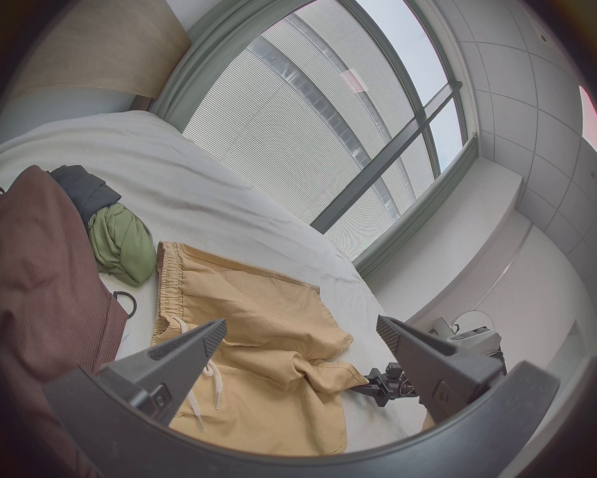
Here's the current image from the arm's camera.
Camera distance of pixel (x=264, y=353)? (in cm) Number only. 20.8
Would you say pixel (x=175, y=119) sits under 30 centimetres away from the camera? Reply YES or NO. NO
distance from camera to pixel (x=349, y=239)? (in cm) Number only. 174.1
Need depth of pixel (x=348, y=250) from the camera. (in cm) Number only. 183.1
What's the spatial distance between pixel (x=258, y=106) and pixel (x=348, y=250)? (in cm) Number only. 162.9
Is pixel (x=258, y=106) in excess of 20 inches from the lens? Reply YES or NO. YES
